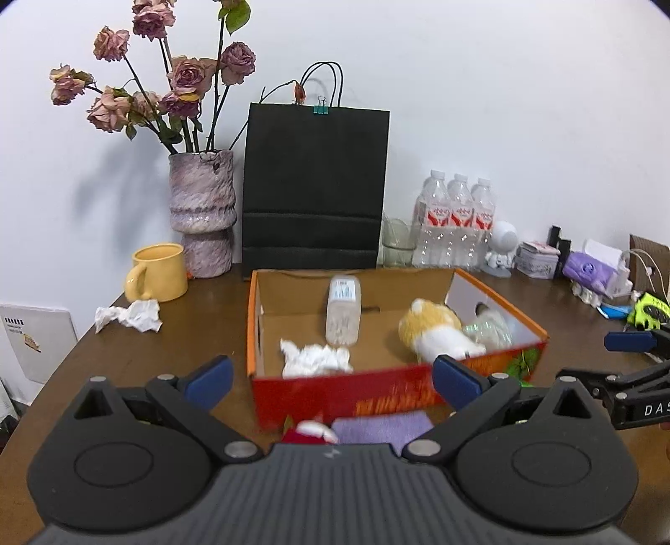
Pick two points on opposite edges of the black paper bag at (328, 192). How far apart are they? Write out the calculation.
True span ≈ 24.6 cm
Opposite edges: (244, 187), (382, 196)
Apparent span = √((382 − 244)² + (196 − 187)²) = 138 px
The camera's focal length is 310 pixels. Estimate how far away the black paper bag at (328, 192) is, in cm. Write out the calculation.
Depth = focal length × true span / apparent span = 310 × 24.6 / 138 = 55.3 cm
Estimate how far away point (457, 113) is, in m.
0.60
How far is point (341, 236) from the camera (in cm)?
56.5
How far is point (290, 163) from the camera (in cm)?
51.2
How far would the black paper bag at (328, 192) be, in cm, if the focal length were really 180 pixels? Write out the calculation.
Depth = focal length × true span / apparent span = 180 × 24.6 / 138 = 32.1 cm
